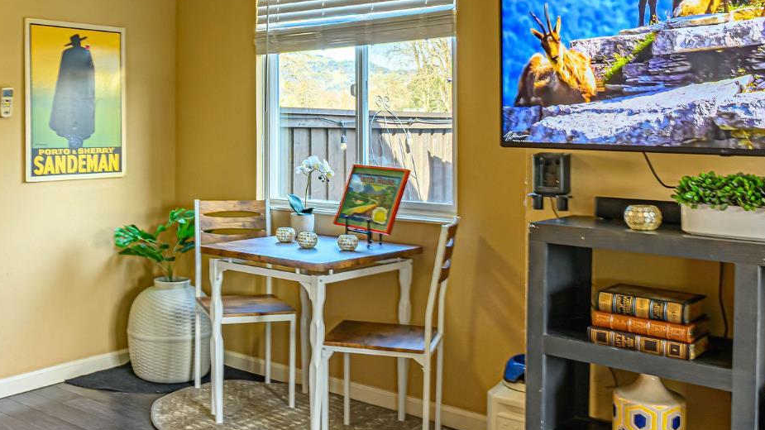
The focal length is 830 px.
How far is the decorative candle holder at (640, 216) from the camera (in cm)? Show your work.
Endpoints: (623, 218), (662, 218)
Real size: about 10.6 cm
Apparent size = 662 - 623 = 39 px
Distance = focal length * real size / apparent size = 830 * 10.6 / 39 = 225.6 cm
